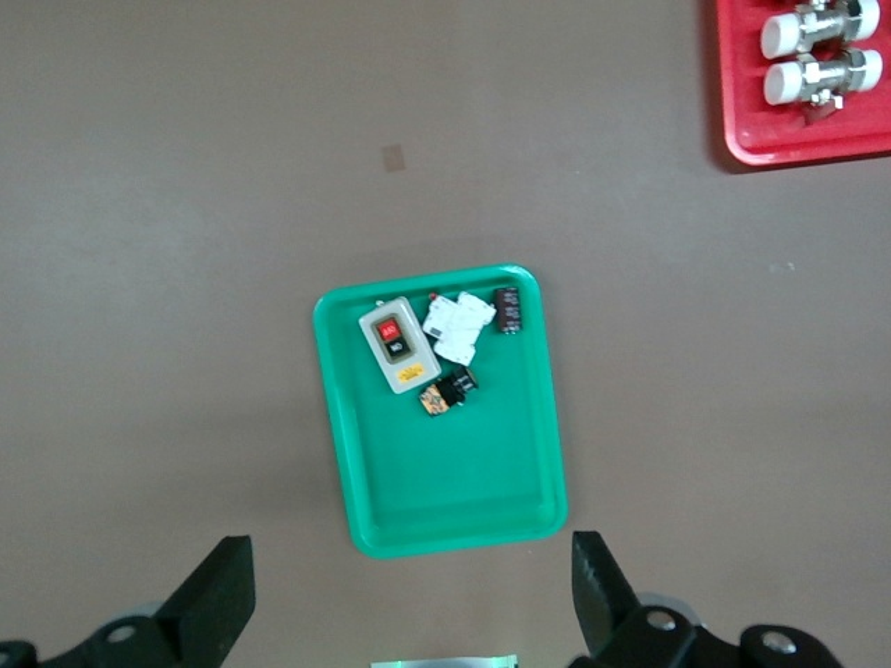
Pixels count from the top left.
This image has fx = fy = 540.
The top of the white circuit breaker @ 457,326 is 3.5 cm above the table.
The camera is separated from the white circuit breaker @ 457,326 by 61.4 cm.
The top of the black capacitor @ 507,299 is 2.7 cm above the table.
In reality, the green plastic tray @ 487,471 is 26.5 cm wide.
